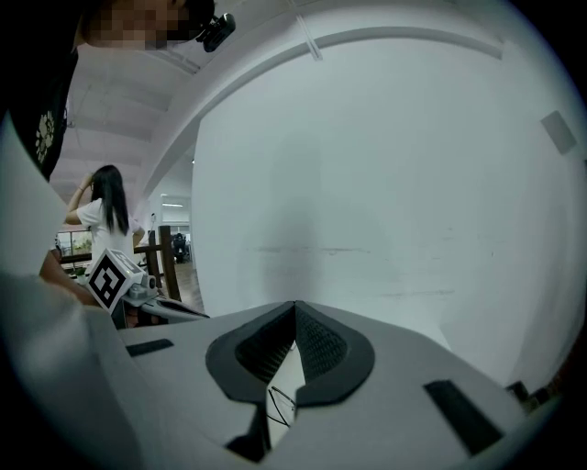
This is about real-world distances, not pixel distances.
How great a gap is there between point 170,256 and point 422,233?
248.7 cm

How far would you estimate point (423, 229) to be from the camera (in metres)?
0.328

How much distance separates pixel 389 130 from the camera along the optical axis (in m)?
0.346

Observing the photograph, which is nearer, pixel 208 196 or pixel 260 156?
pixel 260 156

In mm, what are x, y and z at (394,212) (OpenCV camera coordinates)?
(302, -67, 366)

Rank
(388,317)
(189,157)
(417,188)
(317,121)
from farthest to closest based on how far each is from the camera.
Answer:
1. (189,157)
2. (317,121)
3. (388,317)
4. (417,188)

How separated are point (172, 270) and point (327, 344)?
92.68 inches

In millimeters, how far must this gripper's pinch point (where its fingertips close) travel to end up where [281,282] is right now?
481

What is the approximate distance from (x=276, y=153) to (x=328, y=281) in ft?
1.828

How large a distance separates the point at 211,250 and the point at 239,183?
1.508 ft

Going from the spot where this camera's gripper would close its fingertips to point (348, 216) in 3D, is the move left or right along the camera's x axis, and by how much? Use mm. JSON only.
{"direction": "right", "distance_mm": 178}

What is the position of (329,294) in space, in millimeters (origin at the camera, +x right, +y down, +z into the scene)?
(123, 217, 470)

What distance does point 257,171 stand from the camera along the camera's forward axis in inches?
23.29

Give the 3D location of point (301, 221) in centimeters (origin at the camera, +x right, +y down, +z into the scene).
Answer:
(2.0, -4.8, 50.8)

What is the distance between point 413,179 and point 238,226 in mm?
734

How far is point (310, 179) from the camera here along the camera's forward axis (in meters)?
0.483

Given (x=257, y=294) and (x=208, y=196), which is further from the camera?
(x=208, y=196)

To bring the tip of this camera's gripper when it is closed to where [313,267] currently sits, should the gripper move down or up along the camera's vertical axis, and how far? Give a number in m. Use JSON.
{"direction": "down", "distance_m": 0.068}

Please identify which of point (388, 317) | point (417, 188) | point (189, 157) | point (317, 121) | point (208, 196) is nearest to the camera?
point (417, 188)

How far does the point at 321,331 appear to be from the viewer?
2.64 inches

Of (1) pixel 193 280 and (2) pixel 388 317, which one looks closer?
(2) pixel 388 317

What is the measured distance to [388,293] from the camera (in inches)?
14.95

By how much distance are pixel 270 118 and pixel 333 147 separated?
1.244 ft

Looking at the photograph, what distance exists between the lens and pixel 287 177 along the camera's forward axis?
0.524 m

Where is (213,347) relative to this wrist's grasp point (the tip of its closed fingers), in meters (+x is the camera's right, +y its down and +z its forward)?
(-0.028, -0.005, -0.063)

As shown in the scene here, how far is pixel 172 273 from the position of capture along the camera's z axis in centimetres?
154.5

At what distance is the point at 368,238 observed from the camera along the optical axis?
0.406 meters
